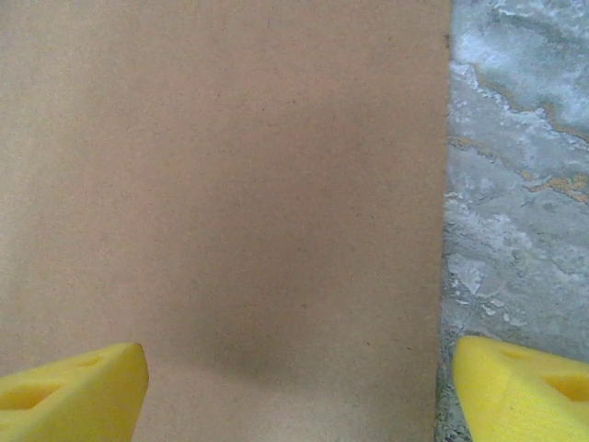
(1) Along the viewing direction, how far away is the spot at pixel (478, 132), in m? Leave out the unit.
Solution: 0.10
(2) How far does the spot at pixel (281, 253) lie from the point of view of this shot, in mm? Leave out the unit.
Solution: 113
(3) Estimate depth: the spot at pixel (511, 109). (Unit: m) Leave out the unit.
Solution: 0.10
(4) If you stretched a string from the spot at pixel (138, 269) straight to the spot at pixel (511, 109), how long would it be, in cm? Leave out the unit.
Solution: 13
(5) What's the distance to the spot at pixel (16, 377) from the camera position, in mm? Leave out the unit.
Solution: 73
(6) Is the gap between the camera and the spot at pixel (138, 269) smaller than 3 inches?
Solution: No
